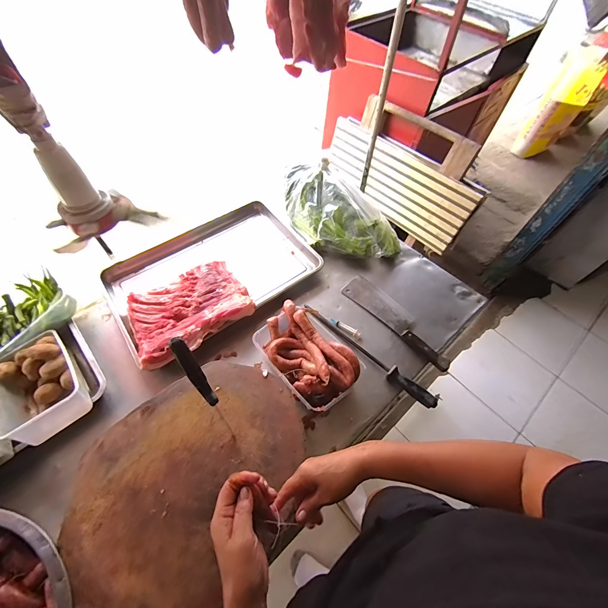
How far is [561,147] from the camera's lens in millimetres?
2068

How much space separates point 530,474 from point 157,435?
2.018 ft

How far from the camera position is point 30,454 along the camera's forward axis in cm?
70.8

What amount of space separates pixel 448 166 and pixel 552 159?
1542 mm

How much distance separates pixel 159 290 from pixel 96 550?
0.573 meters

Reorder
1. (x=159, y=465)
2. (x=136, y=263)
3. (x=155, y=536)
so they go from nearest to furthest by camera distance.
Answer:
(x=155, y=536), (x=159, y=465), (x=136, y=263)

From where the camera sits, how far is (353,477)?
0.400 meters

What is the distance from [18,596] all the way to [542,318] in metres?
2.067

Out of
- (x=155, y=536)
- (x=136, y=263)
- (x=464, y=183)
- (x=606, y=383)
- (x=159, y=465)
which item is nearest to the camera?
(x=155, y=536)

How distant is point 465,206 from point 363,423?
106.1 cm

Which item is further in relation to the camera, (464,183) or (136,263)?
(464,183)

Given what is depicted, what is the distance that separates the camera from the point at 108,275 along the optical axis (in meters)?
0.864

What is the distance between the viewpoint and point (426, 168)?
4.275ft

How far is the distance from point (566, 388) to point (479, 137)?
1.304 meters

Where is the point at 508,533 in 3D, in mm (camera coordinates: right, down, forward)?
(157, 177, 233)

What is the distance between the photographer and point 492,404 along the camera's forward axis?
151.3 cm

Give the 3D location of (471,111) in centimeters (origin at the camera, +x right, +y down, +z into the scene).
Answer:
(80.8, -92.9, 146.2)

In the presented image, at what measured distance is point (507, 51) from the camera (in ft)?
4.759

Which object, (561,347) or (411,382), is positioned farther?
(561,347)

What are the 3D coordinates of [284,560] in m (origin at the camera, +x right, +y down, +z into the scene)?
(-0.067, 0.895, 1.055)

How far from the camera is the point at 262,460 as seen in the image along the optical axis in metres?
0.597

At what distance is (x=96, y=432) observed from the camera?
0.679 meters
